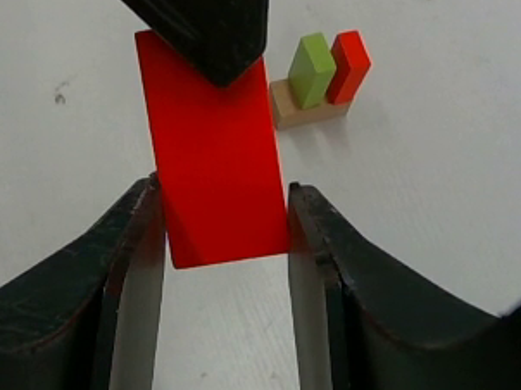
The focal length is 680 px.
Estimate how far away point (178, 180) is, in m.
0.138
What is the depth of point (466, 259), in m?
0.415
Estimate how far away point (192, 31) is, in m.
0.125
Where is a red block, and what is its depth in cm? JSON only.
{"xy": [214, 138], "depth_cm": 13.8}
